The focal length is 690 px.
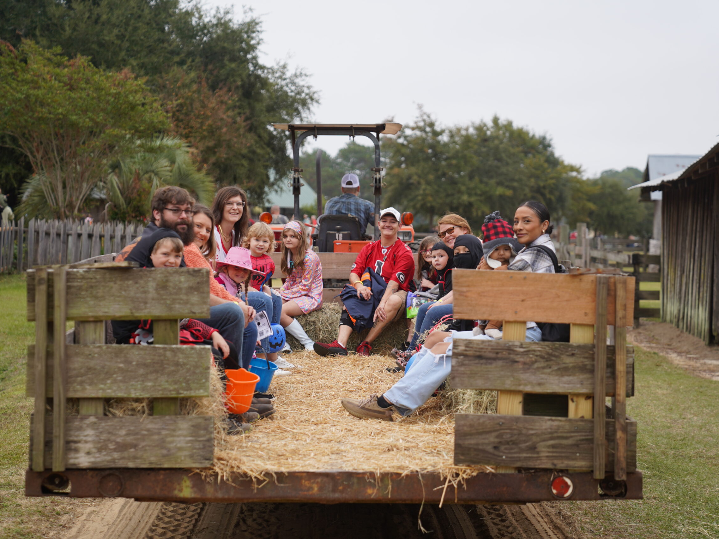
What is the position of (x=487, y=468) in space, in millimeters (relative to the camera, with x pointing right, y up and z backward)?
(512, -792, -2738)

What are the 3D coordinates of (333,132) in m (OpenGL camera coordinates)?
(-0.34, 1.78, -8.94)

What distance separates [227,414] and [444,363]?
118 centimetres

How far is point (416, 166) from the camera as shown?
141 ft

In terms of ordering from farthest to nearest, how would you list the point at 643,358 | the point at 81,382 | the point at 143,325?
the point at 643,358
the point at 143,325
the point at 81,382

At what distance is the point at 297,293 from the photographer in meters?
6.82

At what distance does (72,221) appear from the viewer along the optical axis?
17.2 m

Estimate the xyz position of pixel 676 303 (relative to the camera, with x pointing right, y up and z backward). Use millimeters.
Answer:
(5797, -630, -12576)

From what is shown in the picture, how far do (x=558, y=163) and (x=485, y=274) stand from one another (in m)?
57.0

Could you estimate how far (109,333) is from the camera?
11.8ft

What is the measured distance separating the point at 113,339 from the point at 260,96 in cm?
2859

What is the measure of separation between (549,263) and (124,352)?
2.20 metres

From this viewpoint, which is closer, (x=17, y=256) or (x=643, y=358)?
(x=643, y=358)

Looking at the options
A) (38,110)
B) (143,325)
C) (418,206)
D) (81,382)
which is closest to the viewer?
(81,382)

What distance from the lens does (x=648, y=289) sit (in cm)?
2507

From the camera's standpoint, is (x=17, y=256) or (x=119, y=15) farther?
(x=119, y=15)

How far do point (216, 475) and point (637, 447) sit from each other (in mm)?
4095

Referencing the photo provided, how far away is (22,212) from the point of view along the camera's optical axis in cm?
1850

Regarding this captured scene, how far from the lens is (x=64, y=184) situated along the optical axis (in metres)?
18.3

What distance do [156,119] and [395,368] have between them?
14002 millimetres

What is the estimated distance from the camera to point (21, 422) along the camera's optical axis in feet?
19.0

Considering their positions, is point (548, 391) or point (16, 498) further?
point (16, 498)

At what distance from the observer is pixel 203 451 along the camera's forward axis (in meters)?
2.65
